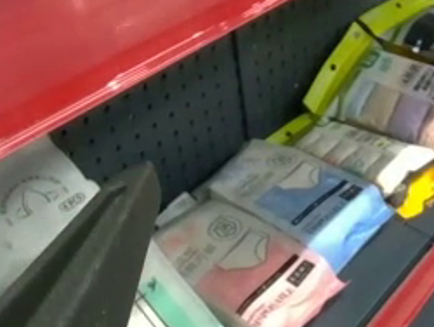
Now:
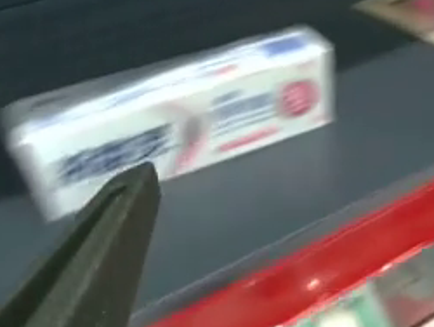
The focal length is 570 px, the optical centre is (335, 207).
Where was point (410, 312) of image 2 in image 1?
[236, 286]
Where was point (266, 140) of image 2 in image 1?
out of view
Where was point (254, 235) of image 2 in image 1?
out of view
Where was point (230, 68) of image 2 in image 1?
out of view
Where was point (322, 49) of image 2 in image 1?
out of view
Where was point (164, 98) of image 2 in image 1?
out of view
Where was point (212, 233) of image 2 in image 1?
out of view
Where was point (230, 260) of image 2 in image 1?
out of view
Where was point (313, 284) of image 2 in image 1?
out of view
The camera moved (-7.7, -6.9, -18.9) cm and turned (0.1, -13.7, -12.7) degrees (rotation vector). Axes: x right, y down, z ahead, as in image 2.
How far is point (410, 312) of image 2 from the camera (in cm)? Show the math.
In image 1: (236, 286)
Lens distortion: small
Corrected for the turn = (236, 286) rotated by (-0.1, 13.7, 12.7) degrees = (357, 277)
Disparity in x = 357 - 410 = -53 px
Pixels from centre = 357 - 335 = 22 px
Depth = (focal length × move right - pixels from centre × move ahead) / disparity = (570 × (-7.7) - 22 × (-18.9)) / (-53) = (-4389 - (-415.8)) / (-53) = -3973.2 / (-53) = 75.0 cm
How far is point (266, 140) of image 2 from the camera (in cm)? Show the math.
In image 1: out of view, so can't triangulate
Estimated depth ≈ 39.1 cm
